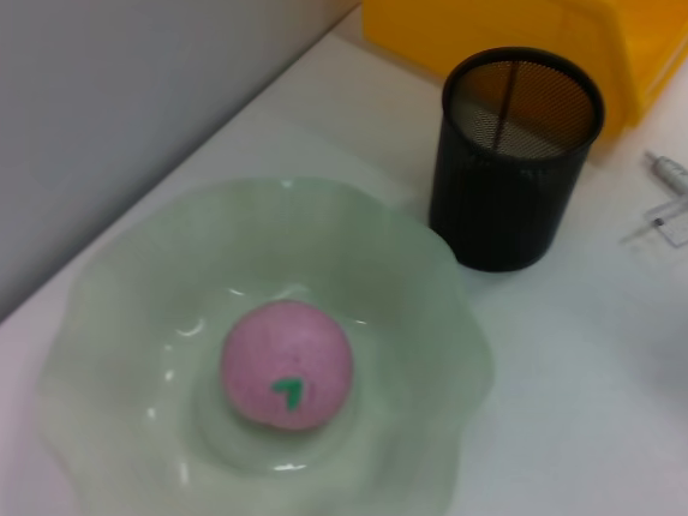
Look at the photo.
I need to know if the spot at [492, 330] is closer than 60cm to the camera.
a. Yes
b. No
a.
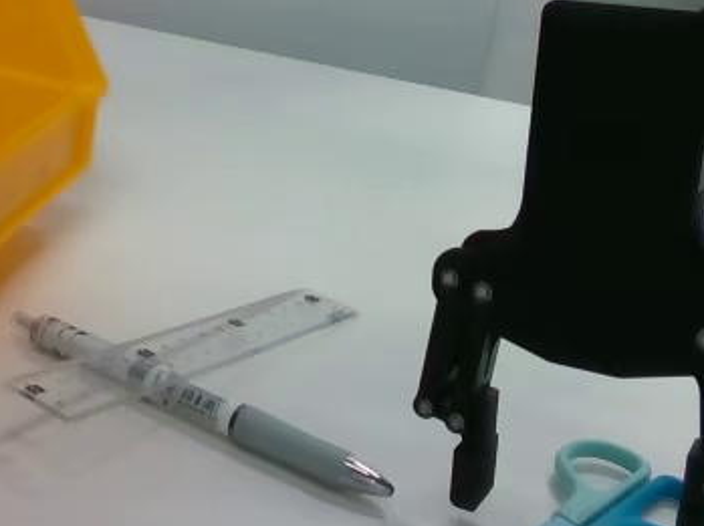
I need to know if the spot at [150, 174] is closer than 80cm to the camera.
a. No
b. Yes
b.
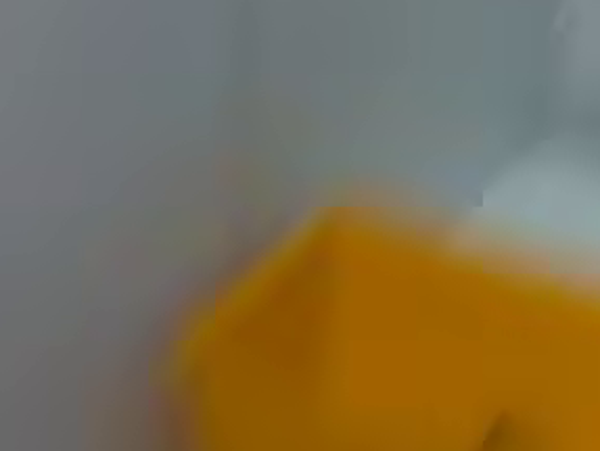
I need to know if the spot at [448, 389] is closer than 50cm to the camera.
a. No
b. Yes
a.
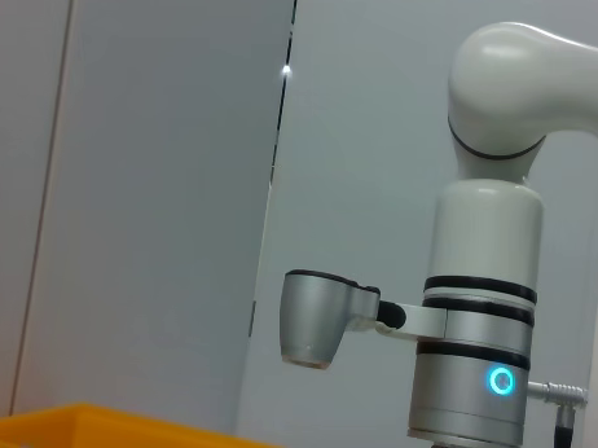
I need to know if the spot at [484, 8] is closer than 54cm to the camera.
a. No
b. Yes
a.
